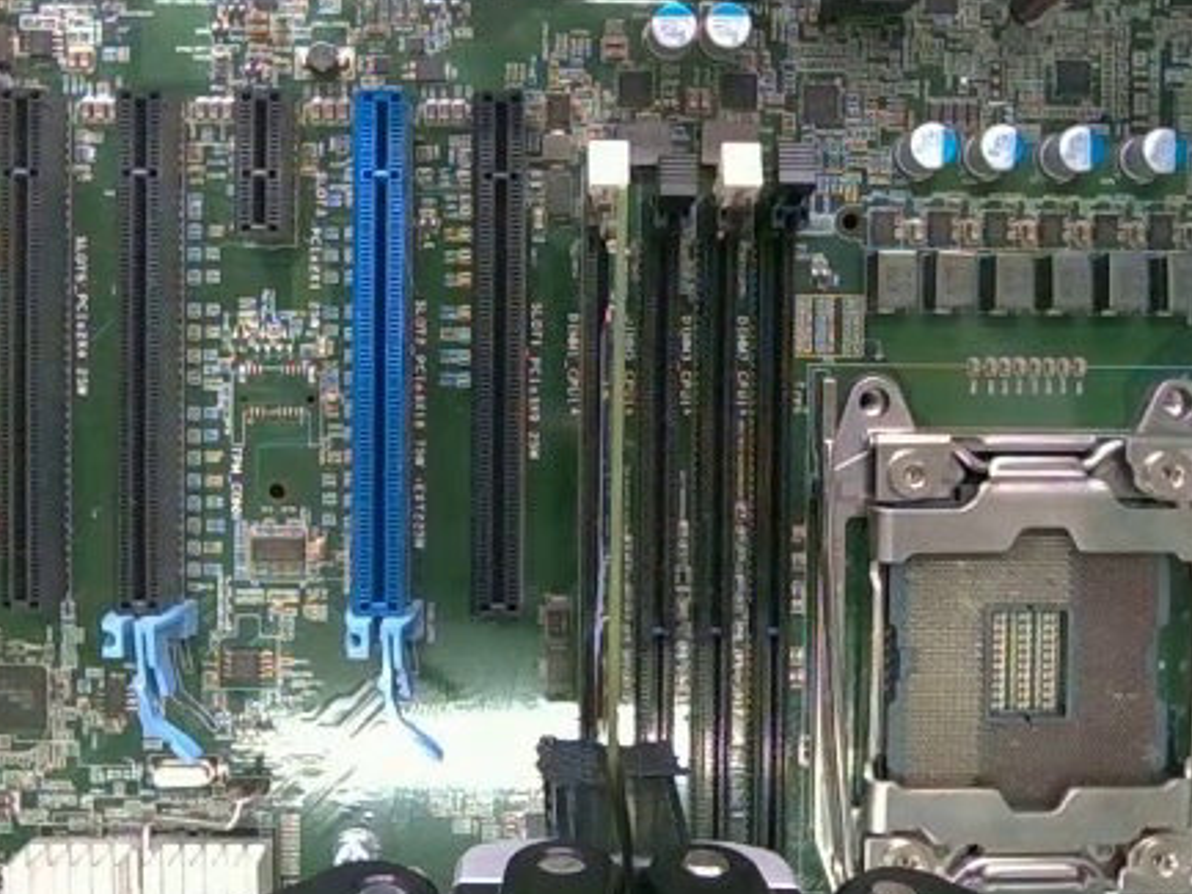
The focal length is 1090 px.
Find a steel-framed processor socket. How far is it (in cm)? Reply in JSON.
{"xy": [1028, 634], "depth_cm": 19.4}
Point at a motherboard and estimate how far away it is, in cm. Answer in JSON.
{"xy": [284, 361], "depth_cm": 19.4}
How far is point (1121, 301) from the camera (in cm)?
19.2
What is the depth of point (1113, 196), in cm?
19.6
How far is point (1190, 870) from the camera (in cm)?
19.4
